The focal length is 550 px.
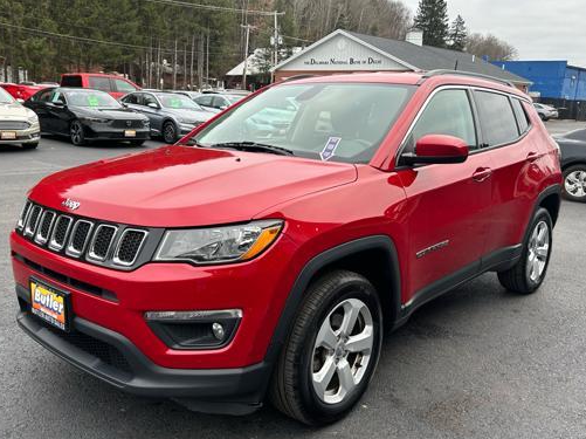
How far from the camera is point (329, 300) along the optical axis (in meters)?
2.62

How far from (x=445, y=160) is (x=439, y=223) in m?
0.46

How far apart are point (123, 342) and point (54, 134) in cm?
1490

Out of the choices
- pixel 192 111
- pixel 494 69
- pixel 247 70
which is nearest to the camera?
pixel 192 111

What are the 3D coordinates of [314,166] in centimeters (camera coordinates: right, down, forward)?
(11, -28, 292)

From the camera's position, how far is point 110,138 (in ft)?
47.5

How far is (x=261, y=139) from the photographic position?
3.55m

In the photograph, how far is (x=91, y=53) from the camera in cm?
4705

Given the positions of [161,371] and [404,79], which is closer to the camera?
[161,371]

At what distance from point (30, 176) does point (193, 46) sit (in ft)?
188

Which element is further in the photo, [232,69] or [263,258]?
[232,69]

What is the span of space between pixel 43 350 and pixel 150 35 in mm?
54505

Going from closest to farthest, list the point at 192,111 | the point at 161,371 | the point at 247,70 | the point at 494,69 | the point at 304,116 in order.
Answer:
the point at 161,371 < the point at 304,116 < the point at 192,111 < the point at 494,69 < the point at 247,70

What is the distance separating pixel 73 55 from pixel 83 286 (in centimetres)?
4928

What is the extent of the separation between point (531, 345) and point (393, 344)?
3.27ft

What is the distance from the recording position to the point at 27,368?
325 cm

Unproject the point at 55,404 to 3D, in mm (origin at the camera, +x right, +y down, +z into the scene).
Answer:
(-1275, 992, 2902)

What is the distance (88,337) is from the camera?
2529mm

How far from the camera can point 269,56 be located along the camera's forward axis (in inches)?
2599

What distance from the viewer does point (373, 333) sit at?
2.99 m

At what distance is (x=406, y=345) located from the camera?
385 centimetres

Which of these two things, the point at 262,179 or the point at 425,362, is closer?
the point at 262,179

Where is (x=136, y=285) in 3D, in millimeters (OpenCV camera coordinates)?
(-639, 267, 2222)
